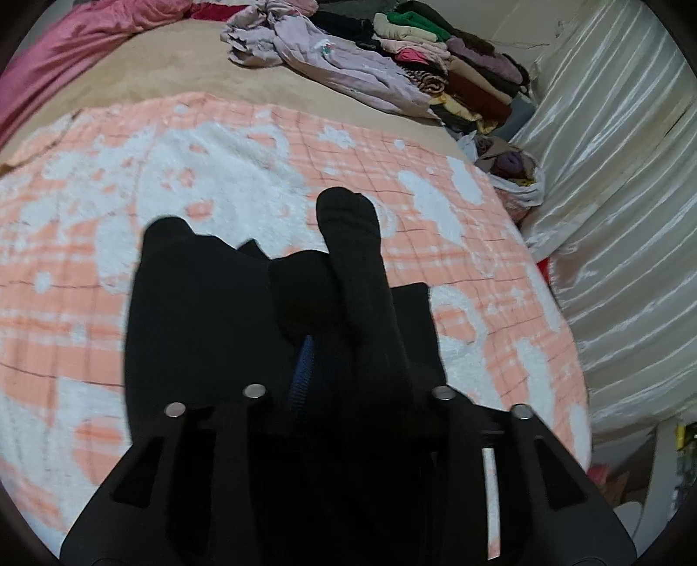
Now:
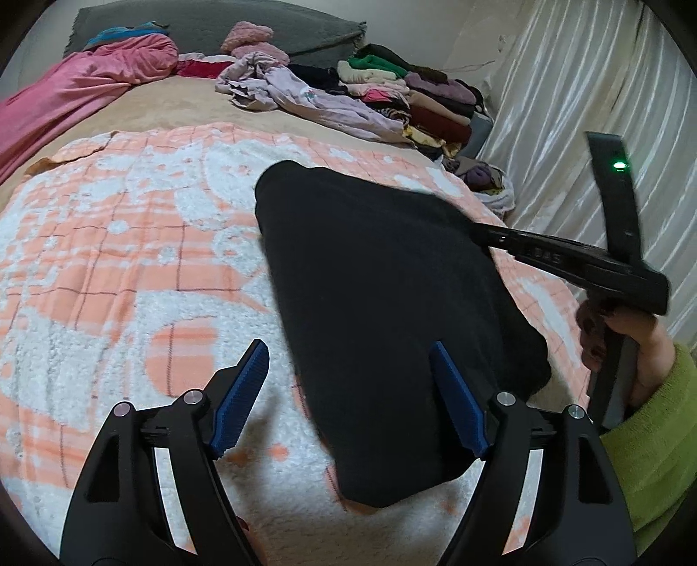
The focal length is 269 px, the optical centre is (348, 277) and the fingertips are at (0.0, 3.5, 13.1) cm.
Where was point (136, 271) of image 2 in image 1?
[54, 352]
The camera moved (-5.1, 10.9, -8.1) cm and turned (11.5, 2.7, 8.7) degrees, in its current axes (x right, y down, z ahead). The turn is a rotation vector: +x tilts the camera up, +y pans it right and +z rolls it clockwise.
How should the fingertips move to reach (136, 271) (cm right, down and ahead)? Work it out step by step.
In image 1: (54, 352)
Lens distortion: too large to triangulate
Depth ≈ 15.3 cm
Right of the camera ≈ -15.7 cm
Down from the camera ≈ -0.4 cm
From the fingertips = (right, down, depth) - fingertips = (-15.7, -0.4, 15.3) - (0.0, 3.5, 13.1) = (-15.7, -3.9, 2.2) cm
Between the fingers? no
